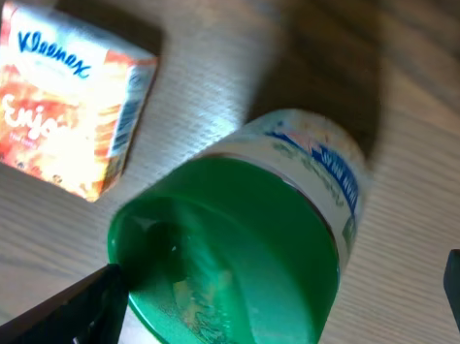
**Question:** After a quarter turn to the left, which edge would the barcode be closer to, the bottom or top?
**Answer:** Bottom

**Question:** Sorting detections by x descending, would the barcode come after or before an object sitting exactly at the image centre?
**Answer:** After

